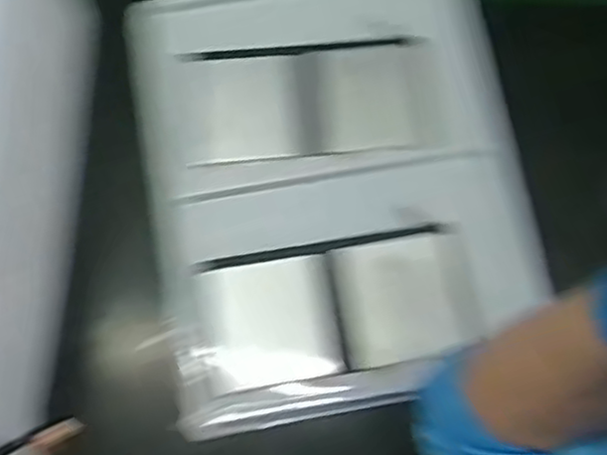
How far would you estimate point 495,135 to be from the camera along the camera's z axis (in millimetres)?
538

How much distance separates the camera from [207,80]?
0.56m

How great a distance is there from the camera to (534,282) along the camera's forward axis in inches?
19.62

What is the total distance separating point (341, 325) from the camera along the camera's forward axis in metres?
0.50

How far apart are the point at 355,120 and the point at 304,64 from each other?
0.192 feet

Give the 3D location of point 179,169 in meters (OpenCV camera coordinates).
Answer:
(-0.089, -0.042, 0.535)

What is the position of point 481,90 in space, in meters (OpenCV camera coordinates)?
(0.131, -0.101, 0.552)

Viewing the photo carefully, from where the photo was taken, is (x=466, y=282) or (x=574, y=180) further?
(x=574, y=180)

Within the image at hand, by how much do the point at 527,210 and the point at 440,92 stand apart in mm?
108

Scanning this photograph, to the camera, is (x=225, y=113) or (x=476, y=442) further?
(x=225, y=113)

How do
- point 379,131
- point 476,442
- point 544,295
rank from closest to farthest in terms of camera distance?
point 476,442
point 544,295
point 379,131

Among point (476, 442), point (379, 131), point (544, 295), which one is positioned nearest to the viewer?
point (476, 442)

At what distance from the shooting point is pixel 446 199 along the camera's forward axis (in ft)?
1.73

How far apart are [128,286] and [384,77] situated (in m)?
0.25

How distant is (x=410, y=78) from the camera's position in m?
0.55

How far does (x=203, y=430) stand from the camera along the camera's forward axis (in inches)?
19.07

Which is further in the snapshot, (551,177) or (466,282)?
(551,177)

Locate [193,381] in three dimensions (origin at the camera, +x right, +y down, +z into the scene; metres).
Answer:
(-0.072, 0.101, 0.491)

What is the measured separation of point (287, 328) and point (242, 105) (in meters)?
0.17

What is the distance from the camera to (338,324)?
50.4 cm

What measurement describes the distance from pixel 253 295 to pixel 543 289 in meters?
0.19

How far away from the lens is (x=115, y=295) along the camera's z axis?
22.69 inches
